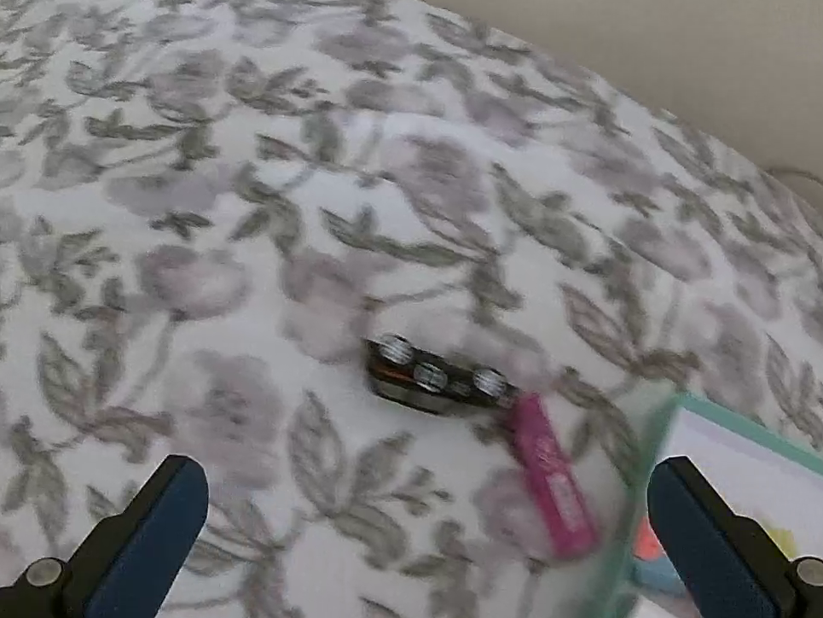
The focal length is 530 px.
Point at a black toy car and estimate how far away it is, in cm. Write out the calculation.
Position in the image: (405, 373)
Opposite edges: (366, 358), (506, 406)
Span in pixels = √((506 − 366)² + (406 − 358)²) = 148 px
Real span ≈ 6.5 cm
Distance = focal length × real span / span in pixels = 530 × 6.5 / 148 = 23.3 cm
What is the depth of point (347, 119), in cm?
32.2
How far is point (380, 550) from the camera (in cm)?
21.6
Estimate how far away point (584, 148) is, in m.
0.35
